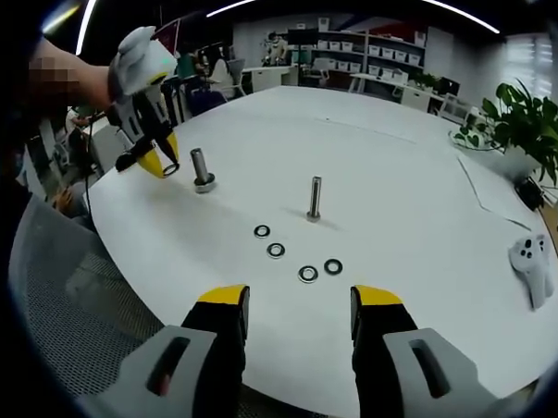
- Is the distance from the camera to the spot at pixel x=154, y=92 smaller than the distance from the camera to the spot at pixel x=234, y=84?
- Yes.
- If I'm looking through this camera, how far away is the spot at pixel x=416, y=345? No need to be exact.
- Approx. 5 cm.
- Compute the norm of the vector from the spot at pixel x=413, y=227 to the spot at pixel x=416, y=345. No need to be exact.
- Approx. 21 cm.
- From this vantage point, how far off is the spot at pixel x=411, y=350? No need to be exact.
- Approx. 4 cm.
